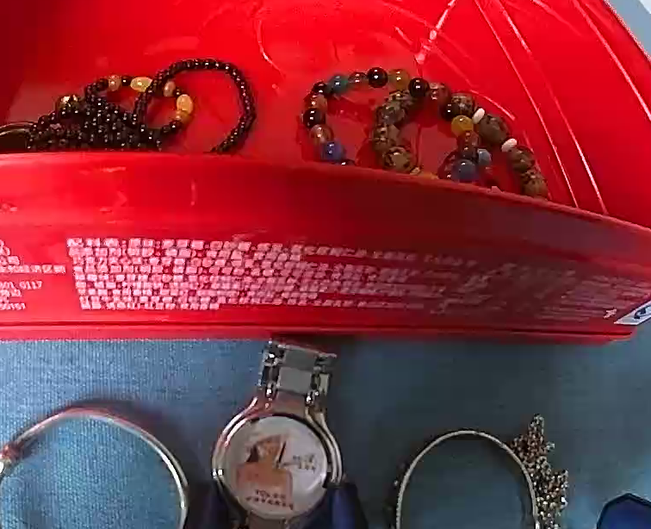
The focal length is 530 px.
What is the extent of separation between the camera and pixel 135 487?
9.4cm

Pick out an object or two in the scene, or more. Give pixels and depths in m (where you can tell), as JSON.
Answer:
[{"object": "silver bangle", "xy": [88, 497]}, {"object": "steel wristwatch", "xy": [273, 488], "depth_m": 0.102}, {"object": "red tin box", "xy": [238, 256]}]

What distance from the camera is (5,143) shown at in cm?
11.9

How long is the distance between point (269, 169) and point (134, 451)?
6.5 centimetres

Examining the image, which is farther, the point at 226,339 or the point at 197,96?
the point at 197,96

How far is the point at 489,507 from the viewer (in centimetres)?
11.7

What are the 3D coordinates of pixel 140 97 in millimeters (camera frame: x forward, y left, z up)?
(141, 51, 50)

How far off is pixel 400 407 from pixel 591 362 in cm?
7.4

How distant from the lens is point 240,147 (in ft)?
0.475

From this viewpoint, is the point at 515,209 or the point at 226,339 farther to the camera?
the point at 226,339

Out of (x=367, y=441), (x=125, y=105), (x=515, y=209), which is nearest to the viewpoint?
(x=515, y=209)

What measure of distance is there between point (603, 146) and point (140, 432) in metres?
0.184

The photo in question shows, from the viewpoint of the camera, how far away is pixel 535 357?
145 millimetres

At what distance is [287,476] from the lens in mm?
103

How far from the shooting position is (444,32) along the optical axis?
21.9cm

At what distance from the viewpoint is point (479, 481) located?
0.393 ft

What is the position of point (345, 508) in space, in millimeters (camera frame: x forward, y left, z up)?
(99, -5, -49)

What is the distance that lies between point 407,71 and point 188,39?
0.262 feet
